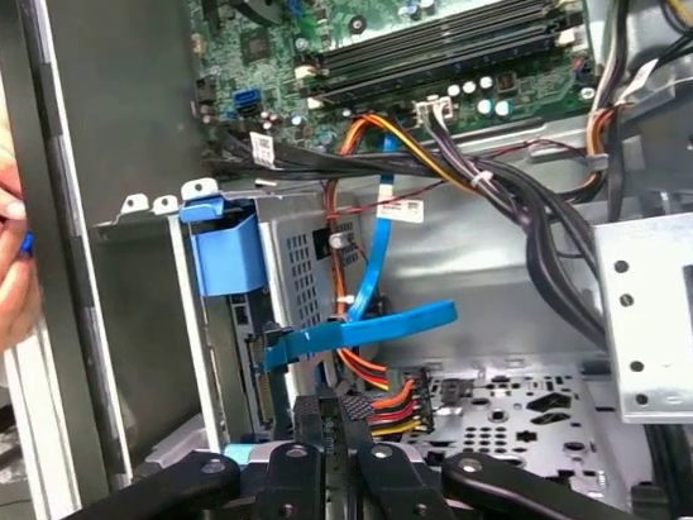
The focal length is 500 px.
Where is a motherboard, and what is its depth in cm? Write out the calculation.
Location: (328, 20)
Opposite edges: (192, 33), (587, 33)
Apparent size = 587 - 192 = 395 px
Actual size ~ 25.1 cm
Depth = focal length * actual size / apparent size = 500 * 25.1 / 395 = 31.8 cm
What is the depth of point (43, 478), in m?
0.488
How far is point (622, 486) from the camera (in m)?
0.177
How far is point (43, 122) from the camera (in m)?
0.215
